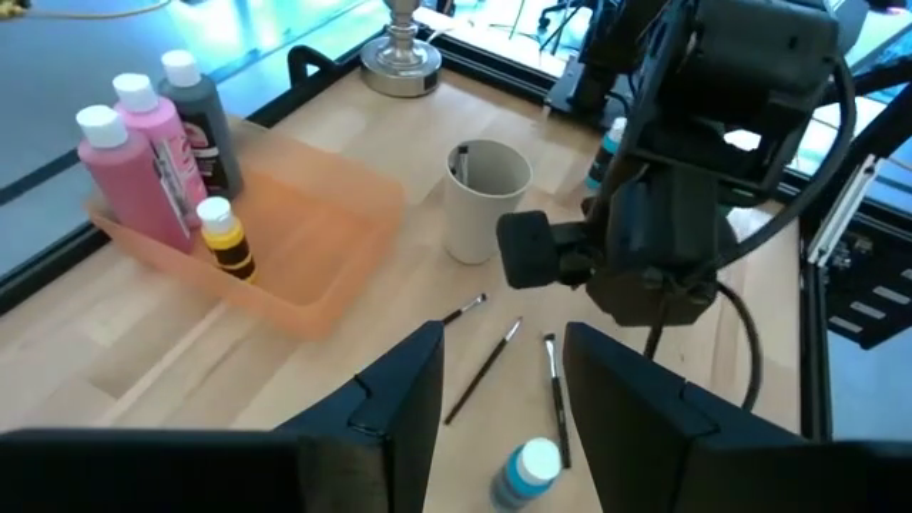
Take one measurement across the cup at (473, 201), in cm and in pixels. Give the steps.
True size ≈ 13.3 cm
Opposite edges: (448, 253), (501, 143)
Size in the image = √((501 − 448)² + (253 − 143)²) = 122 px
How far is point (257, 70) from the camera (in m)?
2.201
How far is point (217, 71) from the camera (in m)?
2.141
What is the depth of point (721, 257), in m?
0.230
